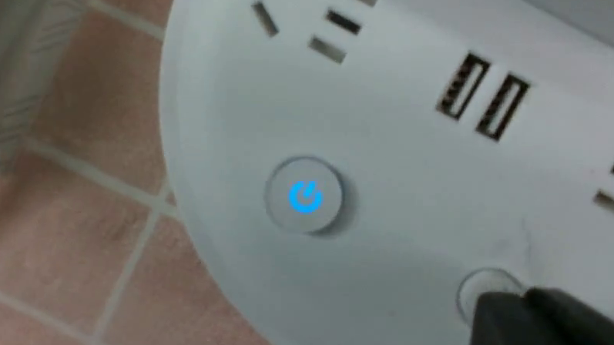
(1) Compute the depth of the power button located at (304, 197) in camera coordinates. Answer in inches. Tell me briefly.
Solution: Along the camera's viewing axis, the power button located at (304, 197) is 5.9 inches out.
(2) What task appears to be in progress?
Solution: Apparently pressing a button on a device
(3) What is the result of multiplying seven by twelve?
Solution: Eighty-four
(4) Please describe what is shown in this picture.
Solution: The picture shows a white device with a curved edge, several slots and two round buttons, one bearing a blue power symbol, above a reddish-brown tiled floor, with a dark object at the lower right.
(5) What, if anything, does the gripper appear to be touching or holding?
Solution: Possibly a round button; nothing is visibly grasped
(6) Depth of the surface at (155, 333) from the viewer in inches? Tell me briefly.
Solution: From the viewpoint of this photo, the surface at (155, 333) is 7.2 inches away.
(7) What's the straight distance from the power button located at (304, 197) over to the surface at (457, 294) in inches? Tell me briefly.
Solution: Between the power button located at (304, 197) and the surface at (457, 294), the distance is 1.5 inches.
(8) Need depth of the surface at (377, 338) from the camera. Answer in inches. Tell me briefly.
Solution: The range from the camera to the surface at (377, 338) is 6.1 inches.
